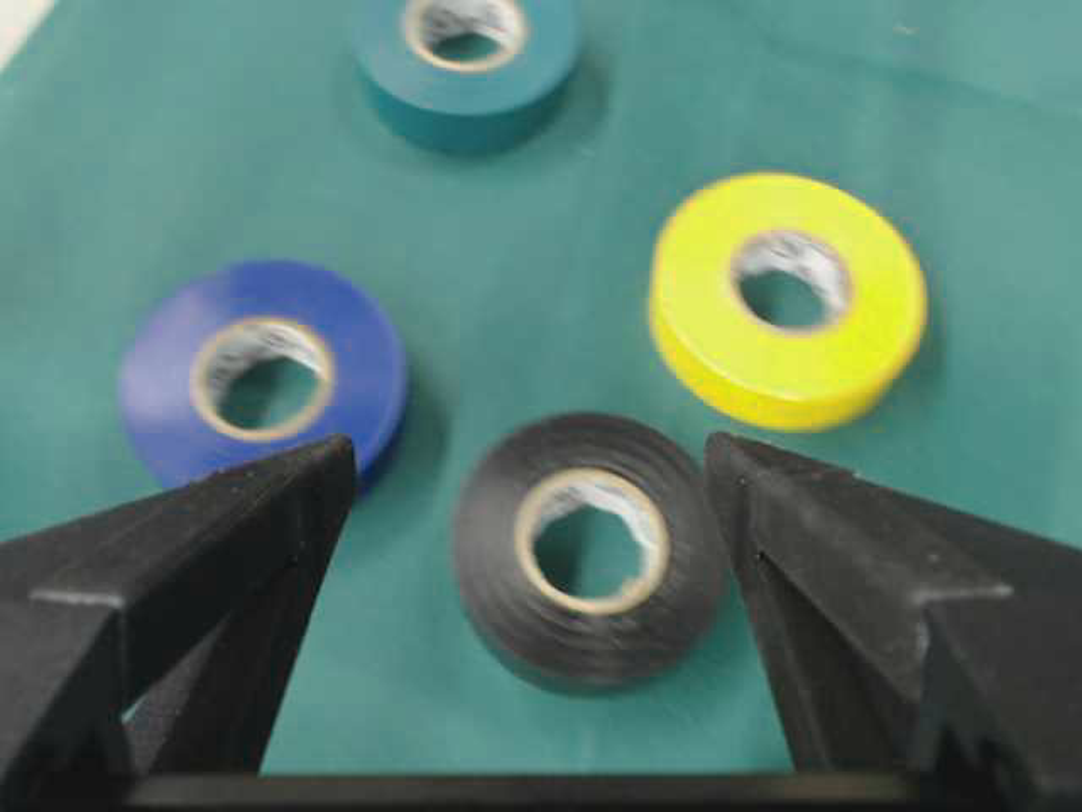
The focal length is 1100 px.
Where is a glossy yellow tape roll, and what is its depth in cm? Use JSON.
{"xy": [790, 379], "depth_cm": 28.9}
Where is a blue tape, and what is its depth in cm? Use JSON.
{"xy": [193, 347], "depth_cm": 28.9}
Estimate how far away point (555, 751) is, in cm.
26.2
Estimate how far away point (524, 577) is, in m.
0.263
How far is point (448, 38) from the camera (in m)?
0.358
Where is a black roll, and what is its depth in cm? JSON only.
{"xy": [611, 464], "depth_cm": 27.7}
